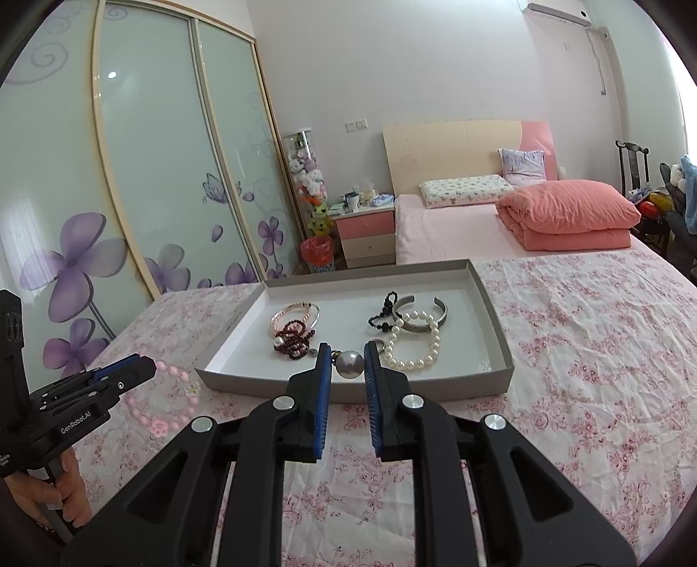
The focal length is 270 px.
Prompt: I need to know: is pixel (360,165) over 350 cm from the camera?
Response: No.

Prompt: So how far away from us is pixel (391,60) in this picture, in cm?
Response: 158.0 cm.

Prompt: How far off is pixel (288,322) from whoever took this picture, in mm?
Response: 371 mm.

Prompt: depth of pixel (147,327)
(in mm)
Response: 461 mm.

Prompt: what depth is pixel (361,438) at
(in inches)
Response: 7.8 in.

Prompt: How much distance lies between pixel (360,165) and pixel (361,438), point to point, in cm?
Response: 218.9 cm.

